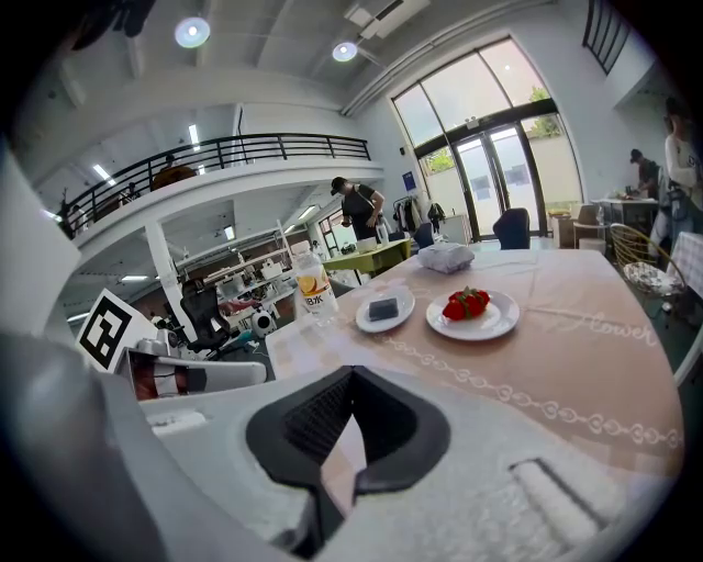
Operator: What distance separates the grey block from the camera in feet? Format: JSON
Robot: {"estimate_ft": 1.0}
